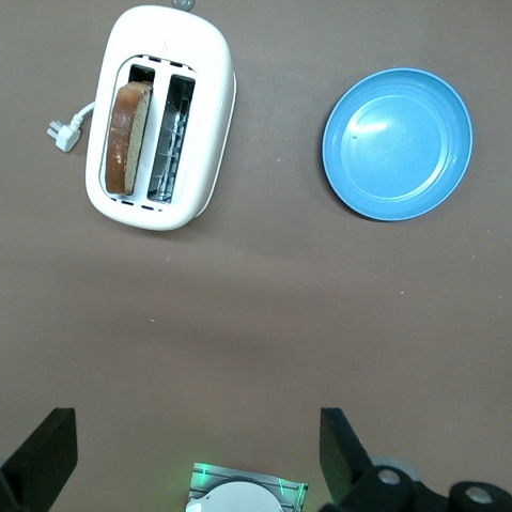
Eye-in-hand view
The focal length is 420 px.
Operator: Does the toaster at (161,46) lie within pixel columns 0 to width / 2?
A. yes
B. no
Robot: A.
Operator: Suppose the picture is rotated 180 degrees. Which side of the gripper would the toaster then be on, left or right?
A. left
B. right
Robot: B.
